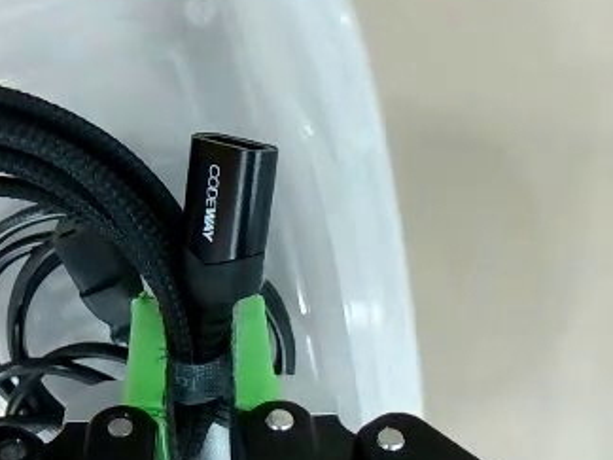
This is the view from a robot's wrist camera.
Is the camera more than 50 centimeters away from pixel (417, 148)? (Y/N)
N

